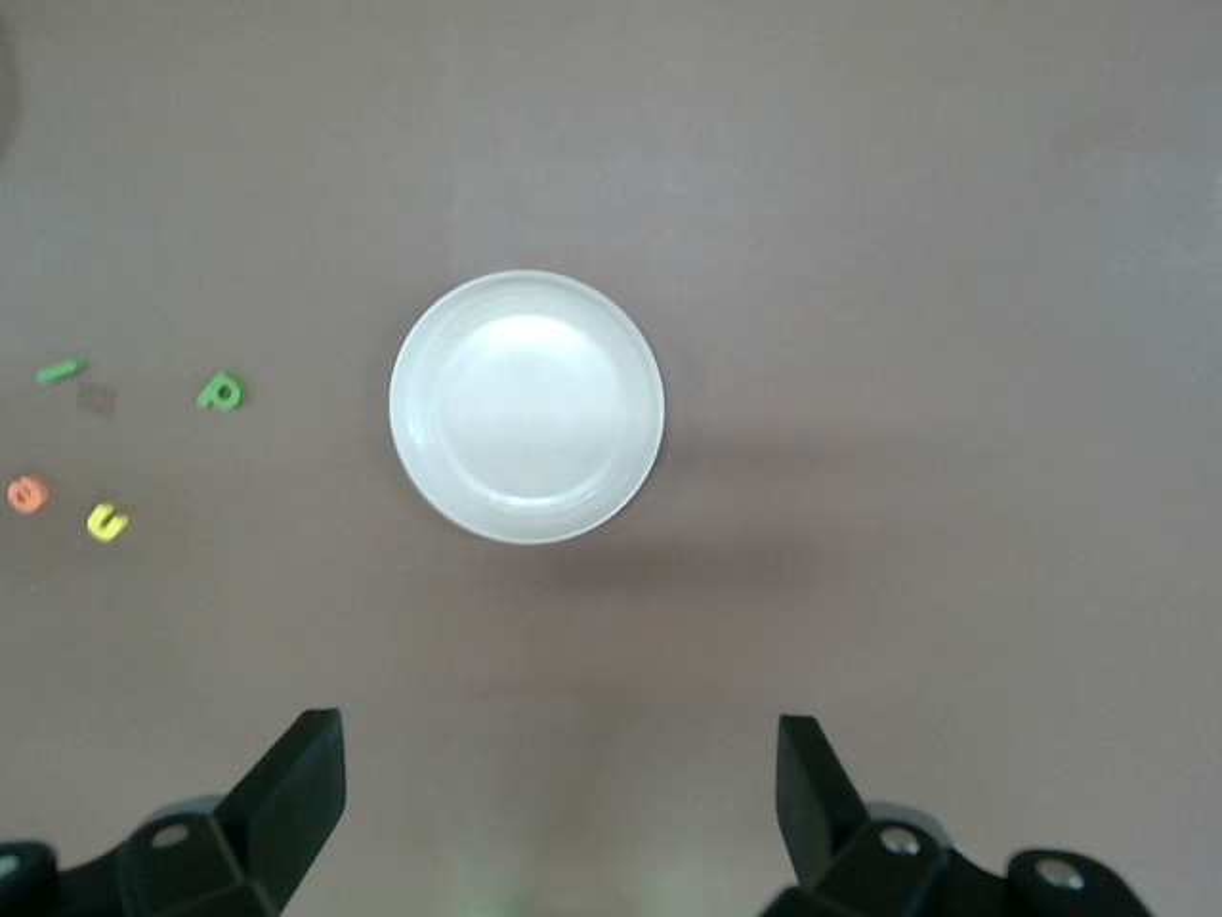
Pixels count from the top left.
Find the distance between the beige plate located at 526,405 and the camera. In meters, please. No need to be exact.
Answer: About 0.56 meters.
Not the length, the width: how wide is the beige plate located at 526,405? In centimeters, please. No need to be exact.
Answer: Approximately 20 centimeters.
